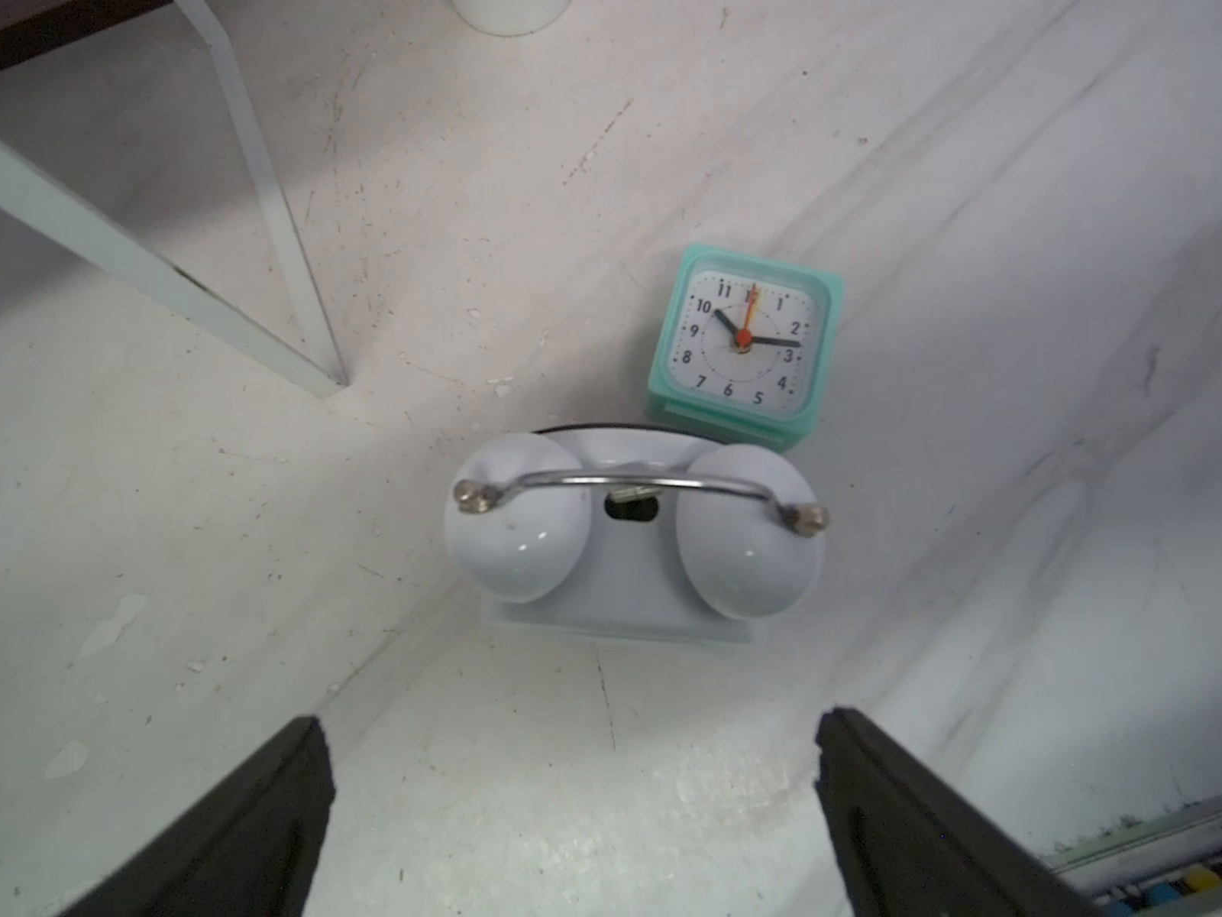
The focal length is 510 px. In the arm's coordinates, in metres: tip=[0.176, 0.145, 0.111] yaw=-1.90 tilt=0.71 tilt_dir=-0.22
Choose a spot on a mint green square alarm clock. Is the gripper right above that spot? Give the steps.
Mint green square alarm clock: at (739, 367)
Where the gripper would land: (599, 660)
Offset right in the picture ~ 0.053 m
Offset up in the picture ~ 0.098 m
Picture right, in the arm's axes = (cos(yaw), sin(yaw)) = (cos(-1.90), sin(-1.90)) = (-0.323, -0.946)
Picture up, in the arm's axes = (-sin(yaw), cos(yaw)) = (0.946, -0.323)
Move = offset right * picture right + offset up * picture up = 0.053 * (-0.323, -0.946) + 0.098 * (0.946, -0.323) = (0.076, -0.082) m
Target = tip + move = (0.176, 0.145) + (0.076, -0.082) = (0.252, 0.063) m
Distance to move = sqrt(0.076**2 + (-0.082)**2) = 0.112 m
Lined up (within 0.02 m)? 0.112 >= 0.02, so no
